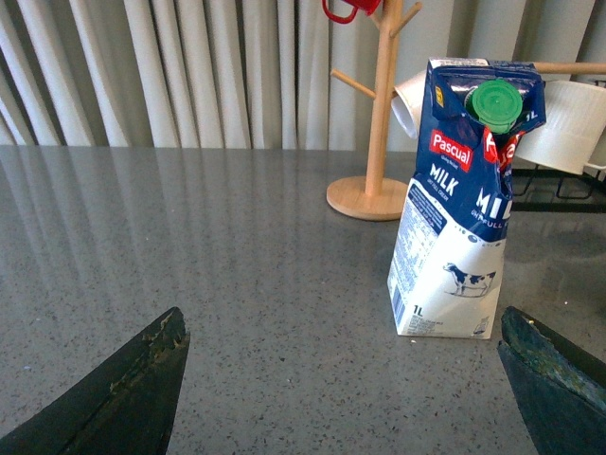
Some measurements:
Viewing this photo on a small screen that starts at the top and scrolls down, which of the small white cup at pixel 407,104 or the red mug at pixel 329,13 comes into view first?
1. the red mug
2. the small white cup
1
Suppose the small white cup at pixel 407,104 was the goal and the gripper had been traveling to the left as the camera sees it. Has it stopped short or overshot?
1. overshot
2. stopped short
1
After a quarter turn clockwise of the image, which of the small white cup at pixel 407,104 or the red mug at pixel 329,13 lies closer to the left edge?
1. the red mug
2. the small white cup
2
